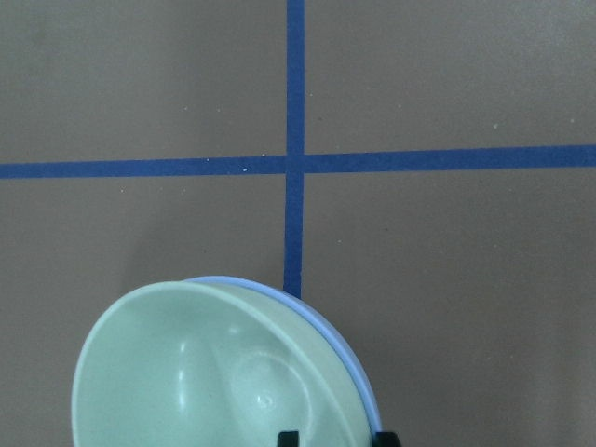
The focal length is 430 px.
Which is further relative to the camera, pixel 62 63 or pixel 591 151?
pixel 62 63

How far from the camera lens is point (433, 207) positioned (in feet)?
0.694

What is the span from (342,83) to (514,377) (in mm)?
167

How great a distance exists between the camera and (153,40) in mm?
257

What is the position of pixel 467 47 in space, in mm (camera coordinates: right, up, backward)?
(83, 85, -210)

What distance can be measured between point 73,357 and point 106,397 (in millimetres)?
95

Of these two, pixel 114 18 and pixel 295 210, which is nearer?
pixel 295 210

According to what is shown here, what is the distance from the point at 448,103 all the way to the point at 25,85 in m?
0.266

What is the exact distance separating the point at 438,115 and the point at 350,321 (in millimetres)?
113

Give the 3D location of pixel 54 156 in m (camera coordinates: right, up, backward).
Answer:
(-0.156, 0.042, -0.274)

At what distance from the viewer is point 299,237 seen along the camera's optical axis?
0.229 meters

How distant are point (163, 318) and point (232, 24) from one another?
165mm

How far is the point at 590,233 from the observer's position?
193 millimetres

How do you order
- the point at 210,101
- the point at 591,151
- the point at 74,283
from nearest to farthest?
the point at 591,151
the point at 210,101
the point at 74,283

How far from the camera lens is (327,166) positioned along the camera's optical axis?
0.743 feet

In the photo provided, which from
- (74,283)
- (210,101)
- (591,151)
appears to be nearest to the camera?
(591,151)

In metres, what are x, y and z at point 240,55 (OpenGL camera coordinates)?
(-0.032, 0.094, -0.241)

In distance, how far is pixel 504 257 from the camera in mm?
203

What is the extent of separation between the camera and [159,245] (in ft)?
0.826

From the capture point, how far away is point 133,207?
25.7 centimetres

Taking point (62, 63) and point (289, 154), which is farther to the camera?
point (62, 63)

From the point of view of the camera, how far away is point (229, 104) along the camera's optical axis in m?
0.243

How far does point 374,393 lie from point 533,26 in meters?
0.193
